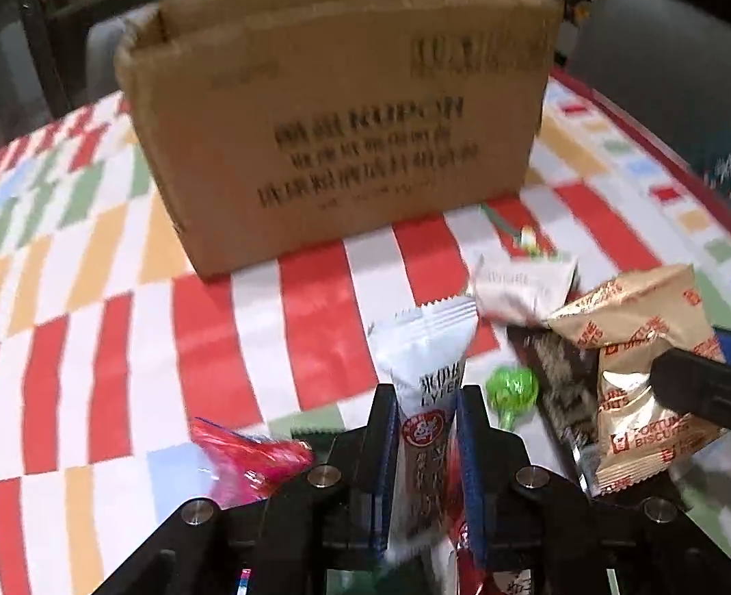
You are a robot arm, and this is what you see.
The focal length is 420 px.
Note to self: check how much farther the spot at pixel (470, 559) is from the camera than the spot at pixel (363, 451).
about 50 mm

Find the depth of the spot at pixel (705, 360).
about 92 mm

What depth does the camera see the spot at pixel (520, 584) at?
about 128 mm

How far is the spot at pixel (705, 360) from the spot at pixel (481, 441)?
about 73 mm

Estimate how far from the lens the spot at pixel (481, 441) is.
about 93 mm

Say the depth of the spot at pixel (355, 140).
about 211 mm

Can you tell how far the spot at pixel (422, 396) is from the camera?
about 112 mm

